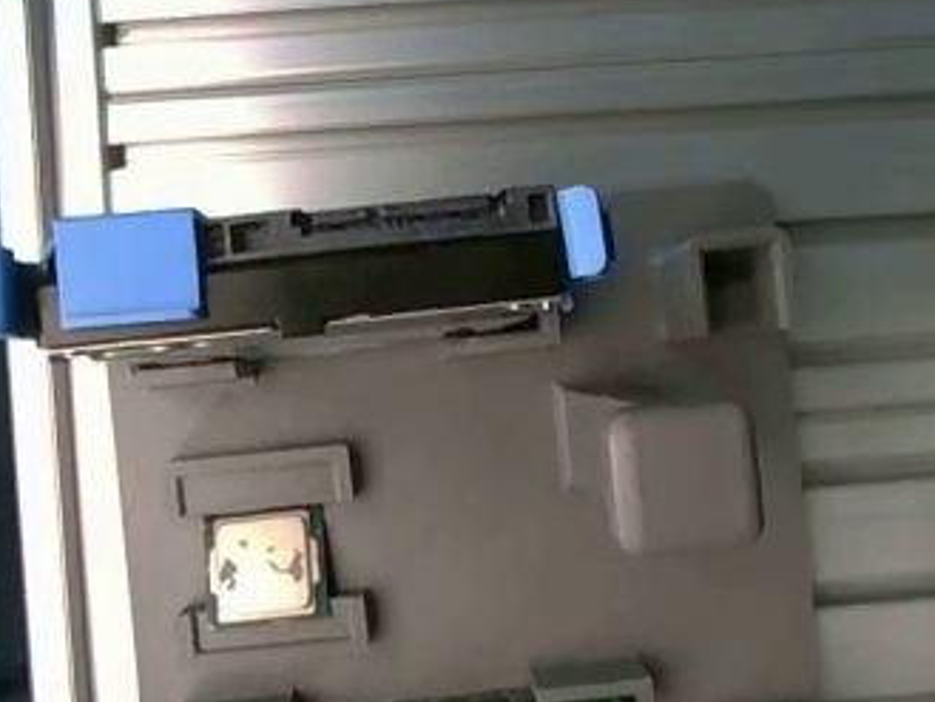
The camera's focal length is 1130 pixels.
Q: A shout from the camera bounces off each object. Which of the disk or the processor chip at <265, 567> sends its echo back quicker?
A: the disk
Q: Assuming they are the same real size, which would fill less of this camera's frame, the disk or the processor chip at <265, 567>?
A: the processor chip
